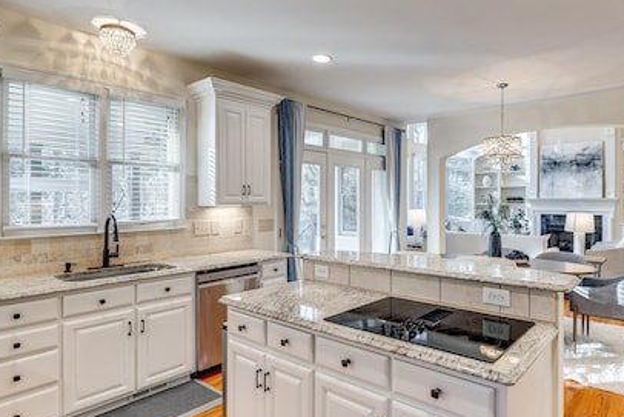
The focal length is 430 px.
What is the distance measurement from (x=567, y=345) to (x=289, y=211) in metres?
3.18

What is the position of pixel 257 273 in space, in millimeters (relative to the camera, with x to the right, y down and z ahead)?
(-474, 580, 3967)

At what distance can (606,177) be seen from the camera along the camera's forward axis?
7859mm

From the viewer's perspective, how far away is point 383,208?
6.60 meters

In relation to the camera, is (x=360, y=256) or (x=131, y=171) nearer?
(x=360, y=256)

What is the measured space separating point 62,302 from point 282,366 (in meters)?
1.60

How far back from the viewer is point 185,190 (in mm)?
4071

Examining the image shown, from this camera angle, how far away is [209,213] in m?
4.29

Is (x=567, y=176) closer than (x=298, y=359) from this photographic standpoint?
No

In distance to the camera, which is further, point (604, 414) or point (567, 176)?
point (567, 176)

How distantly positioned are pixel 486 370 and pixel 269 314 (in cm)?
109

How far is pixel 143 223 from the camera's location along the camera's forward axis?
12.5 ft

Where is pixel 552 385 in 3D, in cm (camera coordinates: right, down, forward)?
(106, 77, 181)

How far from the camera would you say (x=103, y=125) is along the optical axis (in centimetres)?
357

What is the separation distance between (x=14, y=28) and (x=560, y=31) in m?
3.91

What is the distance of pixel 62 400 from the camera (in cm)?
286

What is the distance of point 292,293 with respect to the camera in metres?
2.51

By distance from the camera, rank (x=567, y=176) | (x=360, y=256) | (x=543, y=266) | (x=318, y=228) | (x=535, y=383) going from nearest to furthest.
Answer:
1. (x=535, y=383)
2. (x=360, y=256)
3. (x=543, y=266)
4. (x=318, y=228)
5. (x=567, y=176)

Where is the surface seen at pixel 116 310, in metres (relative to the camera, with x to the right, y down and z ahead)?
(-1.32, 0.69, 3.09)

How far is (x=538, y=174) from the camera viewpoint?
8.51 meters

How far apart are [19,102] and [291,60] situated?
2103 mm

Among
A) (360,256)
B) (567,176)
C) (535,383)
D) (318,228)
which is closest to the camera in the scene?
(535,383)

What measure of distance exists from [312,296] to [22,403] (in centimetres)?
183
